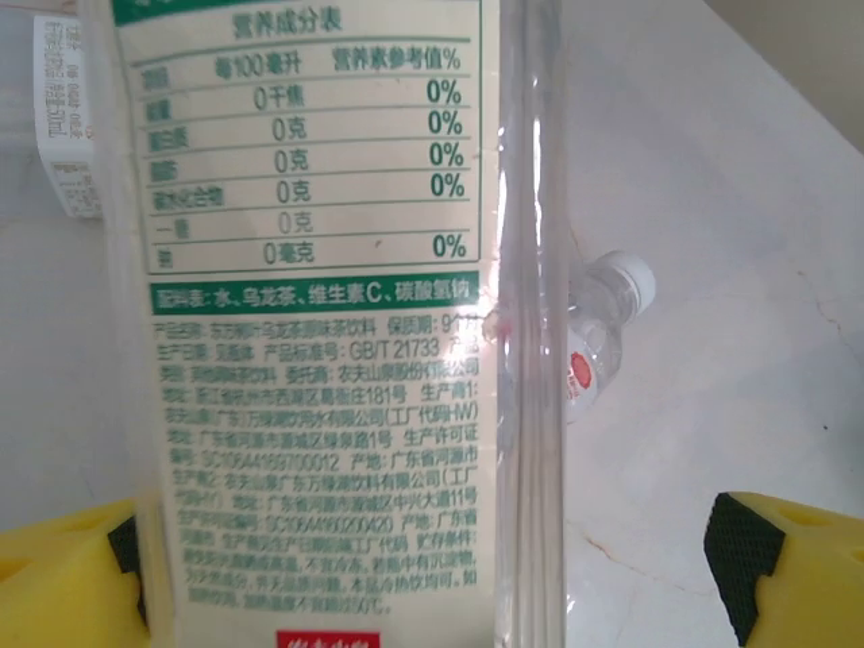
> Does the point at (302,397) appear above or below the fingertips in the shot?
above
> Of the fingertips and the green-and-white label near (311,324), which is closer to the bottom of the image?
the fingertips
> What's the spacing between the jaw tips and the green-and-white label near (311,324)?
52 mm
